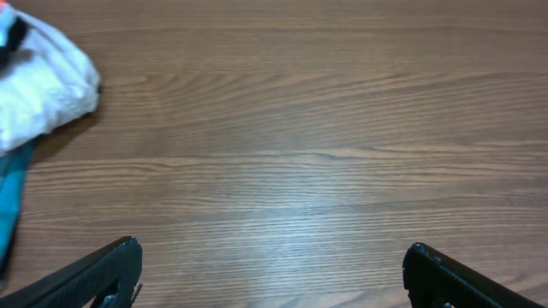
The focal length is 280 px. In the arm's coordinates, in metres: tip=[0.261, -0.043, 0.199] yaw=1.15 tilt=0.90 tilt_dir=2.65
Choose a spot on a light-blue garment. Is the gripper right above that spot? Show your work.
Light-blue garment: at (14, 162)
Spot straight below the gripper: (254, 275)
Offset right in the picture: about -0.261 m
Offset up in the picture: about 0.109 m
Picture right, in the arm's axes = (cos(yaw), sin(yaw)) = (cos(1.15), sin(1.15)) = (0.408, 0.913)
Picture up, in the arm's axes = (-sin(yaw), cos(yaw)) = (-0.913, 0.408)
Move = offset right * picture right + offset up * picture up = -0.261 * (0.408, 0.913) + 0.109 * (-0.913, 0.408) = (-0.206, -0.194) m
Goal = tip + move = (0.261, -0.043) + (-0.206, -0.194) = (0.055, -0.237) m
Length of the move = sqrt((-0.206)^2 + (-0.194)^2) = 0.283 m
Lined up (within 0.02 m)? 0.283 >= 0.02, so no
